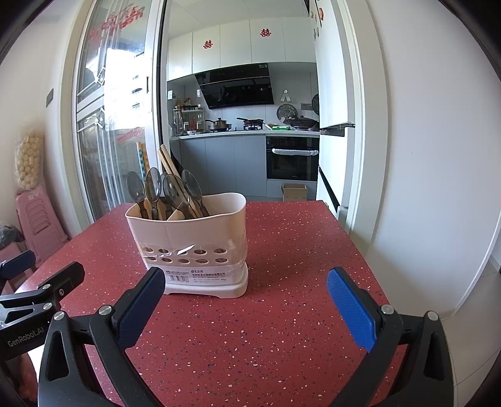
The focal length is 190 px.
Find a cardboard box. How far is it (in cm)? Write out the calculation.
Pixel: (291, 191)
Edge pixels: (282, 192), (307, 192)
Size in pixels = 307 - 282 = 25 px
Actual size ≈ 24.1 cm
Depth = focal length × actual size / size in pixels = 190 × 24.1 / 25 = 183.2 cm
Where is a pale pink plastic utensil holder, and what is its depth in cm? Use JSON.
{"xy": [200, 255], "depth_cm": 22.9}
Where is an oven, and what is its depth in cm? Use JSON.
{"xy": [293, 156], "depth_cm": 184.5}
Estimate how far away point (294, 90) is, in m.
1.96
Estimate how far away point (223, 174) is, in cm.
212.3
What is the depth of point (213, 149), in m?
2.04
